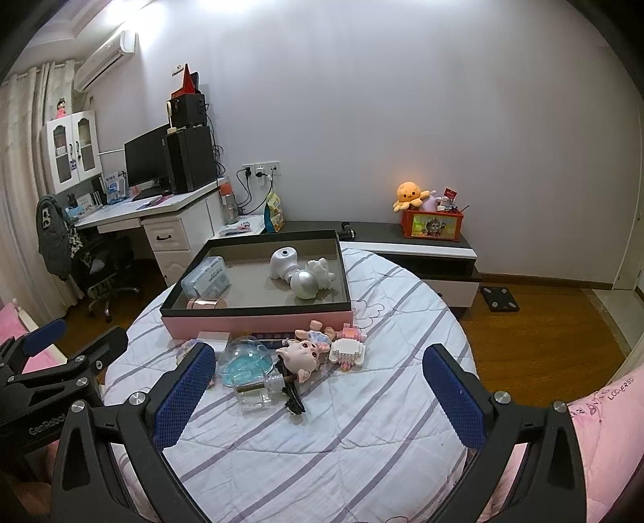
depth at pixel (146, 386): 25.6 centimetres.
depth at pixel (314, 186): 141.5 centimetres.
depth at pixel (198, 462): 18.1 centimetres.
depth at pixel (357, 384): 26.8 centimetres.
